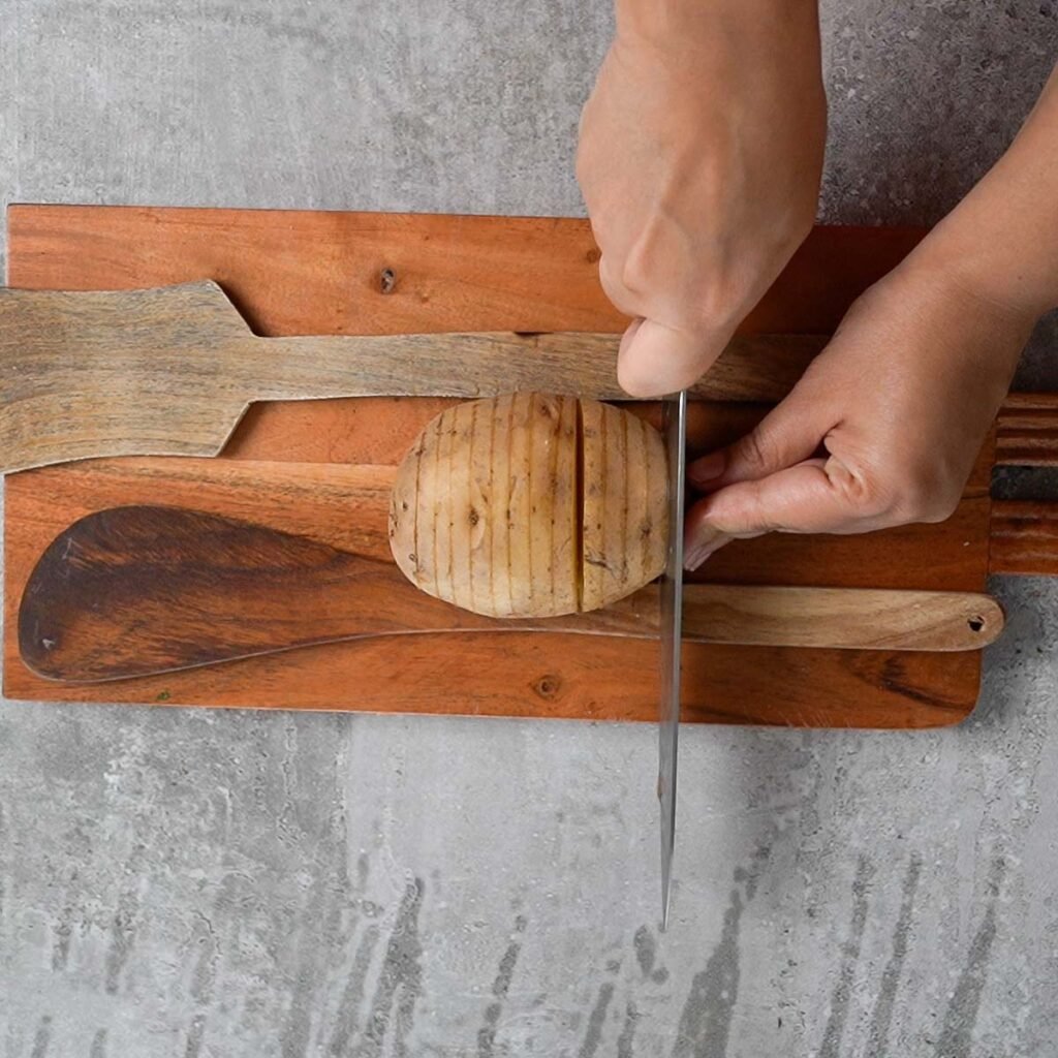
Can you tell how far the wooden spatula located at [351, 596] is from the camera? approx. 604 millimetres
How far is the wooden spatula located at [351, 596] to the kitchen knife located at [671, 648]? approx. 115 millimetres
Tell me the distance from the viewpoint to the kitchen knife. approx. 563 millimetres
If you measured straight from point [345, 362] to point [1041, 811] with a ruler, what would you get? approx. 291 millimetres
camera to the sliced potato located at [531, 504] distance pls approx. 548 millimetres
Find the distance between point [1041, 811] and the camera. approx. 624 millimetres
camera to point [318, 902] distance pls approx. 640 millimetres
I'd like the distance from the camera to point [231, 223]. approx. 602 millimetres
